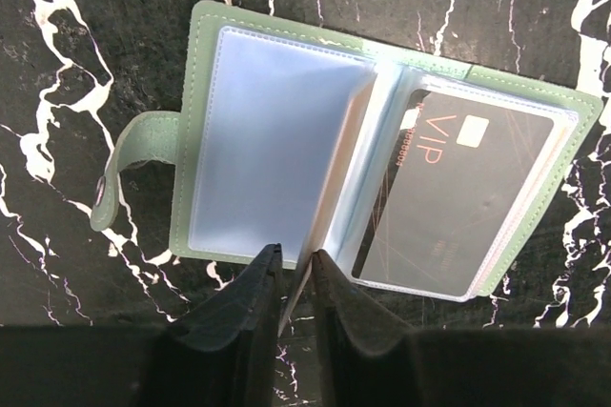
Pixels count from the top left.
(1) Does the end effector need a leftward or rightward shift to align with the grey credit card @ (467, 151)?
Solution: Right.
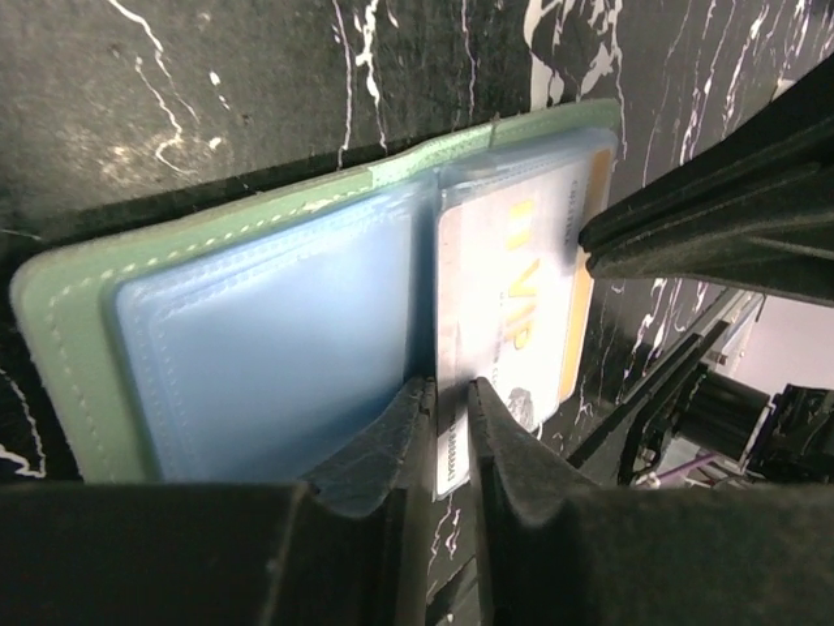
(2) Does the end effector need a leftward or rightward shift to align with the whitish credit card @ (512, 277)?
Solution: Right.
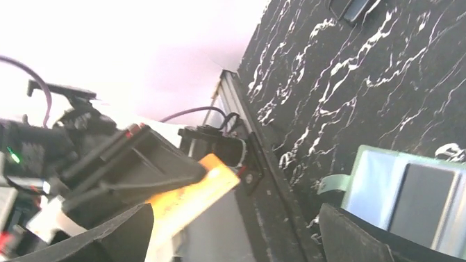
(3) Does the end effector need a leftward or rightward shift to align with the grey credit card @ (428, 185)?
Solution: Right.
